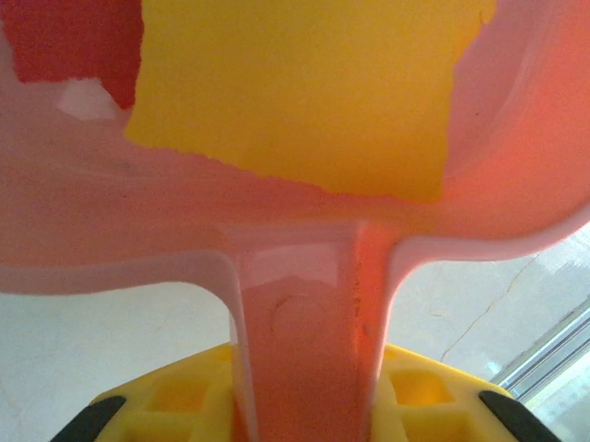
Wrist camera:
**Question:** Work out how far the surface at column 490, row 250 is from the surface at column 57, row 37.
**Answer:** Roughly 9.1 cm in a straight line.

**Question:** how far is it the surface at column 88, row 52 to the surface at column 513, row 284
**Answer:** approx 18.9 cm

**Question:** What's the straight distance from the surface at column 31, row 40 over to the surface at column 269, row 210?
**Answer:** Close to 5.6 cm.

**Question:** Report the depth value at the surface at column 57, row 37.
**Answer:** 7.0 cm.

